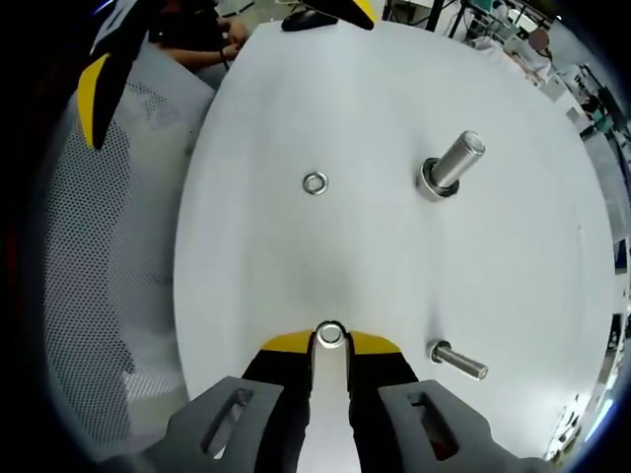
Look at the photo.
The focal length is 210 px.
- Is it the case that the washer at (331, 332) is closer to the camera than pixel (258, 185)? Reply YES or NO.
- YES
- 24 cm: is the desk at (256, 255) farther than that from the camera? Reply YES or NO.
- NO
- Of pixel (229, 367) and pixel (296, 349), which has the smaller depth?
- Pixel (296, 349)
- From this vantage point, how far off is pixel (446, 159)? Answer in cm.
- 11.6 cm
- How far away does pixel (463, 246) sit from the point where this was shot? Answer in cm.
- 14.5 cm
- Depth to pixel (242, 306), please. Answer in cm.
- 14.0 cm
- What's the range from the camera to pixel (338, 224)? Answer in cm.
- 15.1 cm
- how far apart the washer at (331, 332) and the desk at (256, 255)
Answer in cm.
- 7.6 cm
